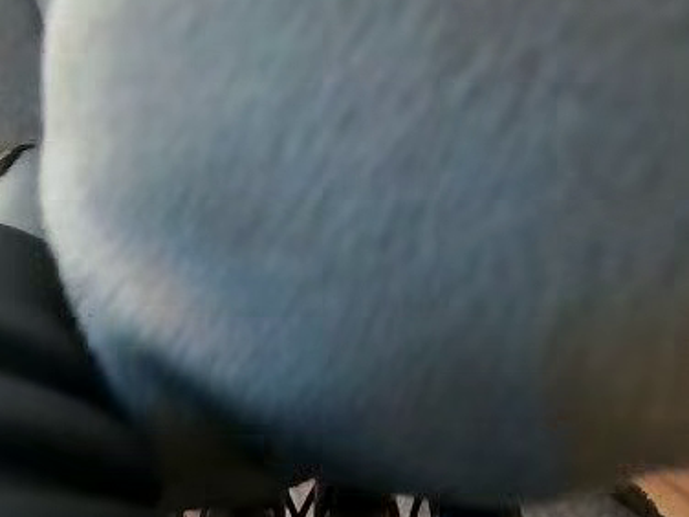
Tell me the distance between the cushion cloth @ (468, 160) and the spot at pixel (675, 173). No need to be exact.
=> Around 16 millimeters, point to point.
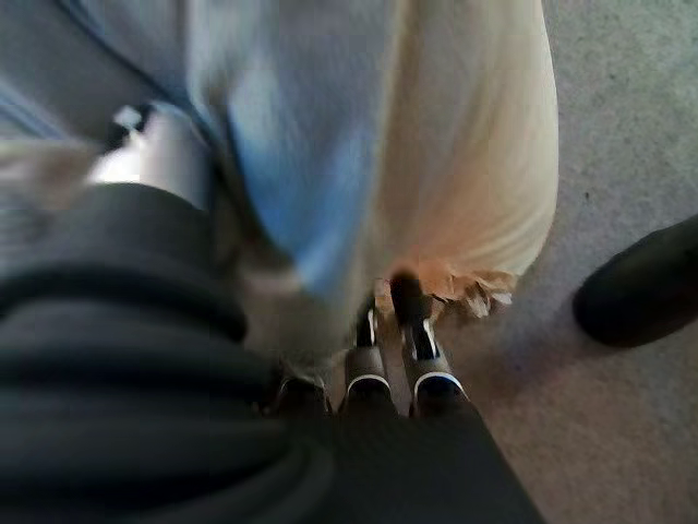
Tell me the distance between the spot at pixel (658, 276) and the spot at pixel (545, 252). No need to be exact.
=> Around 73 millimeters, point to point.
